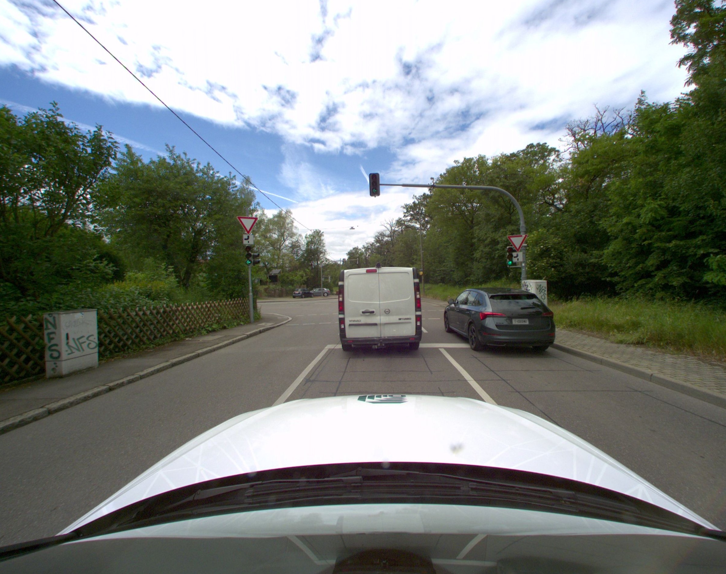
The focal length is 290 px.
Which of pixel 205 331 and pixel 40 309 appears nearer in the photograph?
pixel 40 309

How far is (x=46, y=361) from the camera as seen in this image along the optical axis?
5451 millimetres

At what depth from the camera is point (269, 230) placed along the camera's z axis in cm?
5959

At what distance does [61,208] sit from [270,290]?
123 ft

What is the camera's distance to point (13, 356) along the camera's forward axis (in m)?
5.37

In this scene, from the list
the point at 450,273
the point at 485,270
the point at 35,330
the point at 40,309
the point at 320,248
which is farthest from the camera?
the point at 320,248

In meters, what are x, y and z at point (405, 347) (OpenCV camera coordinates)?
(0.95, 1.34, 6.55)

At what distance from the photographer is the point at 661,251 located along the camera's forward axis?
31.9 feet

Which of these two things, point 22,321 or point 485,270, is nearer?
point 22,321

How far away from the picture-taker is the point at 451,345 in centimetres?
720

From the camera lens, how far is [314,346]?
302 inches

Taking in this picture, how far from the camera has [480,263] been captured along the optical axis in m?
25.4

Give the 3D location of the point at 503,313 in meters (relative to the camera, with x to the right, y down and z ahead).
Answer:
(2.95, 0.54, 6.02)

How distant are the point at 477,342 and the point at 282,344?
513 centimetres

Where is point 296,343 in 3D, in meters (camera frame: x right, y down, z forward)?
(-1.83, 1.54, 8.29)

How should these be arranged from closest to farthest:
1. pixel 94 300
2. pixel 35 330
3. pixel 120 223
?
pixel 35 330, pixel 94 300, pixel 120 223

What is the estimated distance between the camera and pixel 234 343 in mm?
8813

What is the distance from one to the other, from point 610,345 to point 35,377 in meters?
11.0

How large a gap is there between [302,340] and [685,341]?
861 centimetres

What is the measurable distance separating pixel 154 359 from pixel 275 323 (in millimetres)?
6487

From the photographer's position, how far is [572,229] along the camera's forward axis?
14626mm

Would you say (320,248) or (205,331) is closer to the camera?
(205,331)

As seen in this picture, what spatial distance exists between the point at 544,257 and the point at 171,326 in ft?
55.7
